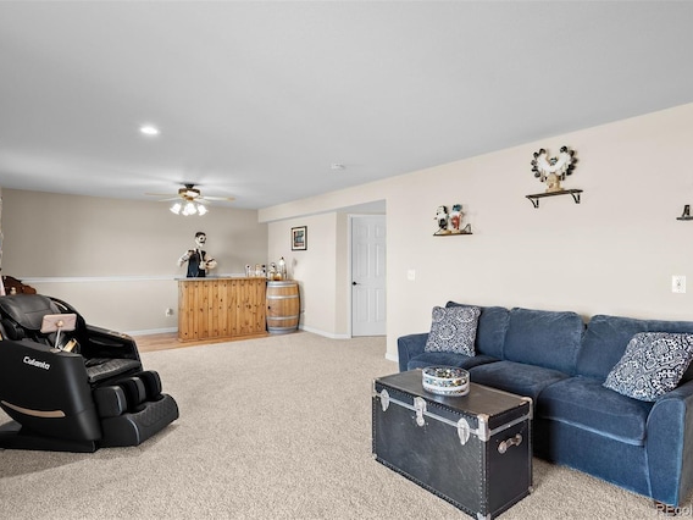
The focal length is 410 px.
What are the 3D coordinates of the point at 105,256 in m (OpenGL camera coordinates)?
(-3.73, 0.05, -6.35)

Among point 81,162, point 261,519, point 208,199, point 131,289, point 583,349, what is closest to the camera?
point 261,519

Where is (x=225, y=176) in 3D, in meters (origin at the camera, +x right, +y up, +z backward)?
(-1.43, 0.98, -4.83)

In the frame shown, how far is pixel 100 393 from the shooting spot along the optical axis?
259 cm

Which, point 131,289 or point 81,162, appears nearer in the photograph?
point 81,162

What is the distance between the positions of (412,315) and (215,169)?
2.71m

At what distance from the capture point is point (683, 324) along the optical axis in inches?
98.4

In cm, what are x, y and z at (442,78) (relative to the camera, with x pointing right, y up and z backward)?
(54, 101, -231)

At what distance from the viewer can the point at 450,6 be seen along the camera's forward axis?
1648mm

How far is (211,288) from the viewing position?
20.6 ft

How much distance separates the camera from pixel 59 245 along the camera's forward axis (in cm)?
602

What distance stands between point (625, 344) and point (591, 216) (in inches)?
40.3

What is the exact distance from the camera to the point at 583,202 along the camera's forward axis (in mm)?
3186

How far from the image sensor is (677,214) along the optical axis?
2.73 m

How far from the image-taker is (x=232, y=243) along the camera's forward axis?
296 inches

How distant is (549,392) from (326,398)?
1828 mm

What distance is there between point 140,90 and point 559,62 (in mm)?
2335

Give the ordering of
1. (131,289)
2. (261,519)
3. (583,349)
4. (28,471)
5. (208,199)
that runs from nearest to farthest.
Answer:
(261,519) → (28,471) → (583,349) → (208,199) → (131,289)

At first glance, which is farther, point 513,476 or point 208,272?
point 208,272

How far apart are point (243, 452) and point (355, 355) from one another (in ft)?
8.76

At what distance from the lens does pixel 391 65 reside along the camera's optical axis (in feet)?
7.04

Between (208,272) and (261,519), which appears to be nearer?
(261,519)

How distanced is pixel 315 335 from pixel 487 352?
3.59 m
